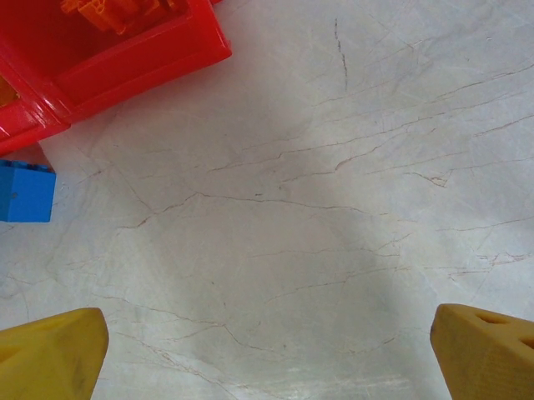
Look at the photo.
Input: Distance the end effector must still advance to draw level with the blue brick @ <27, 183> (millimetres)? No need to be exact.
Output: 147 mm
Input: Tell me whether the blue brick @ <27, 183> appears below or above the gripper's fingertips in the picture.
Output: above
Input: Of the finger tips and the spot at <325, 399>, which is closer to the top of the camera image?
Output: the finger tips
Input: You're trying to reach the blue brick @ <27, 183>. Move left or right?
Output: left
